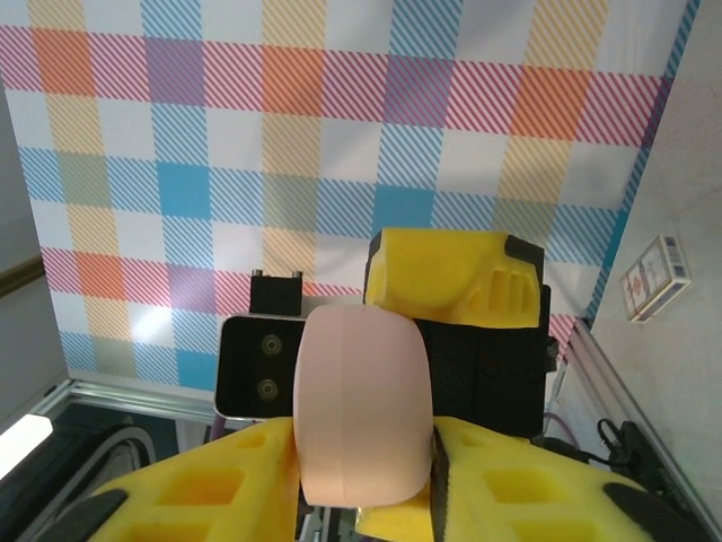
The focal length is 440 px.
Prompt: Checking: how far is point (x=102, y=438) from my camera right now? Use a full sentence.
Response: The depth of point (x=102, y=438) is 257.3 cm.

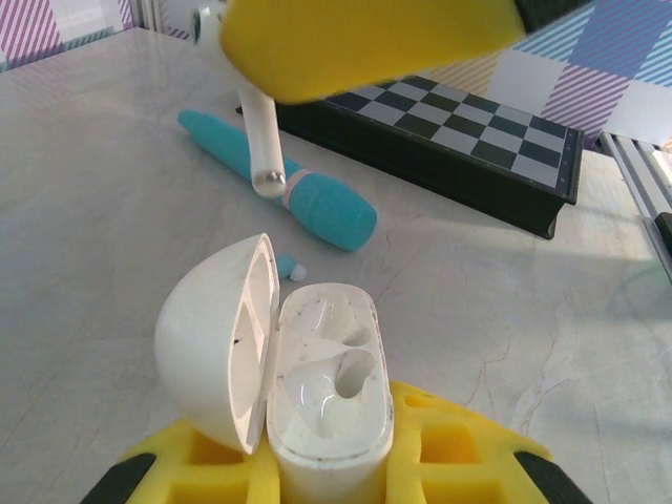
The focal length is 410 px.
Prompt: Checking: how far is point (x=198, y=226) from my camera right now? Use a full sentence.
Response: The depth of point (x=198, y=226) is 31.7 cm.

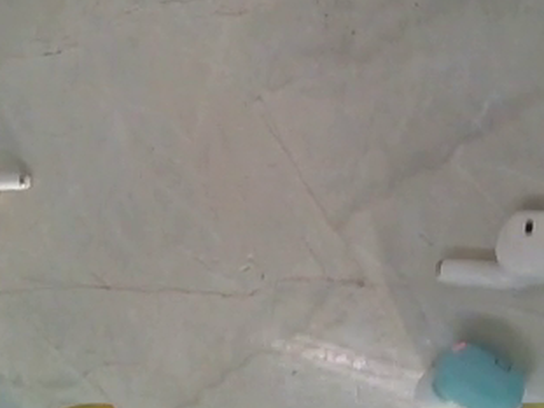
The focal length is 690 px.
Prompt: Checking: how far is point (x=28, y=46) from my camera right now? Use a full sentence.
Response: The depth of point (x=28, y=46) is 23.3 cm.

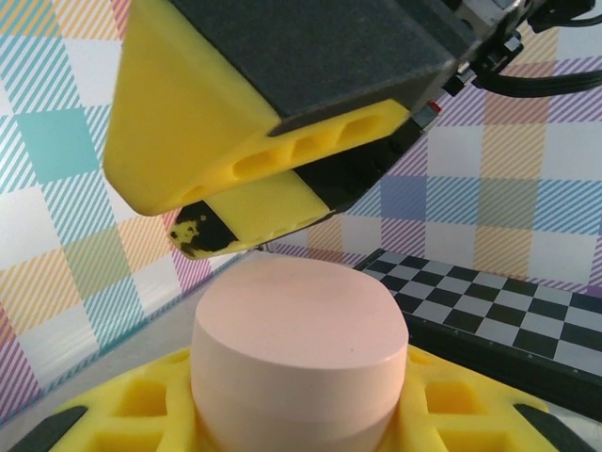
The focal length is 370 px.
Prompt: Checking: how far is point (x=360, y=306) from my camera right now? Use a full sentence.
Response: The depth of point (x=360, y=306) is 7.3 cm.

